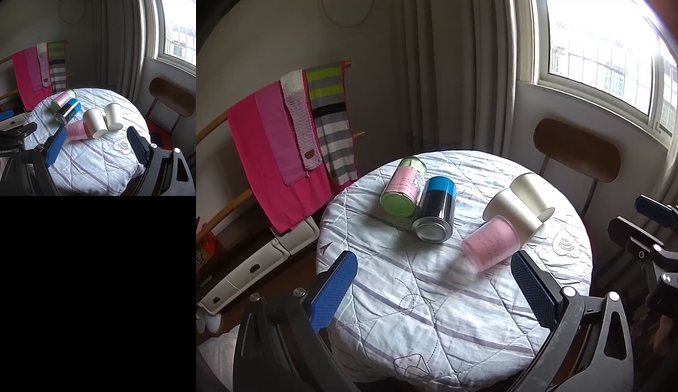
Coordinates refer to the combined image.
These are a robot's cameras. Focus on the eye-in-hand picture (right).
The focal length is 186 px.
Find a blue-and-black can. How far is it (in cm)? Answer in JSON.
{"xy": [437, 211], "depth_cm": 28.0}
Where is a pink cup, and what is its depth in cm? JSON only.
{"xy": [489, 246], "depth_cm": 23.2}
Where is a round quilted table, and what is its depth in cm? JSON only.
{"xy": [424, 301], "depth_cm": 22.4}
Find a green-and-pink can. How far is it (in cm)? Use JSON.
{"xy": [404, 188], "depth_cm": 32.5}
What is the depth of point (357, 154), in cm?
127.3
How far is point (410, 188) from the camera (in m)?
0.332
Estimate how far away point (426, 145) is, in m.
1.291
